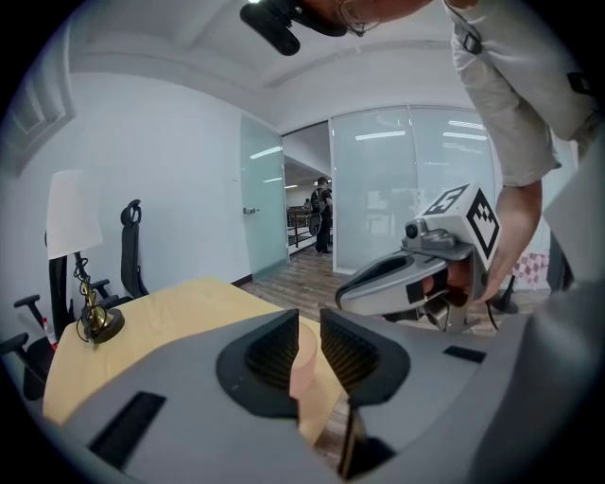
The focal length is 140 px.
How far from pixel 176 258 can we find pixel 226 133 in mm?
1562

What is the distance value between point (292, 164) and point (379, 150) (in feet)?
7.395

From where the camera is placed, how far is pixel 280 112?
6.667 ft

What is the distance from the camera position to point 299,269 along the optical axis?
2.373 m

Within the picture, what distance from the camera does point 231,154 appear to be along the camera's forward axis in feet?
4.936

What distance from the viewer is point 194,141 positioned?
1.105m

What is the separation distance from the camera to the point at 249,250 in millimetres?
1890

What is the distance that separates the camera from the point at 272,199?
2.175 metres

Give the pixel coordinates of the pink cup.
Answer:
(305,364)

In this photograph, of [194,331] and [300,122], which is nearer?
[194,331]

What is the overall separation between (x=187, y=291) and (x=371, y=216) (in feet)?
6.405

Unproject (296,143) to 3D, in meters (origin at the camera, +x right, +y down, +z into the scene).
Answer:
(-0.195, -2.049, 2.645)

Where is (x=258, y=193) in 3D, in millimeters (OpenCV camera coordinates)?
(-678, -688, 1945)

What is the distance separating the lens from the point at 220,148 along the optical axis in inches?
54.26

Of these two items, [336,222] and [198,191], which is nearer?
[198,191]

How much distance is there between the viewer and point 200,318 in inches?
11.03

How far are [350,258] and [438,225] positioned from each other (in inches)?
78.66

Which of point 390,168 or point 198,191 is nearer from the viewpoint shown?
point 198,191
